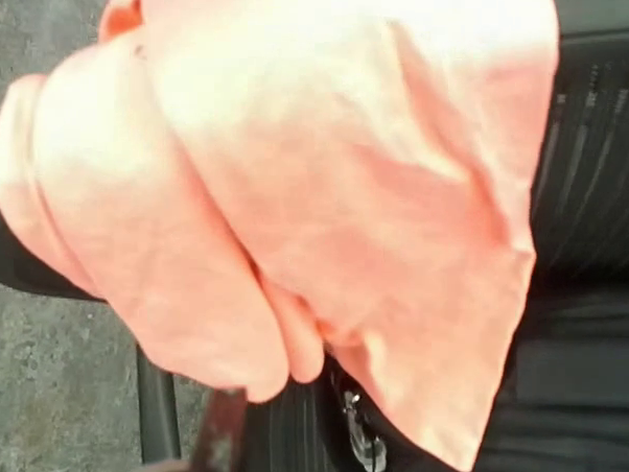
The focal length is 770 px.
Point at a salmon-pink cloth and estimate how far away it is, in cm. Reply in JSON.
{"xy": [268, 159], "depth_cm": 24.5}
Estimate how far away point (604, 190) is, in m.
0.306
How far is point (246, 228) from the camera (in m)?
0.265
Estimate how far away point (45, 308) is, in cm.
136.6
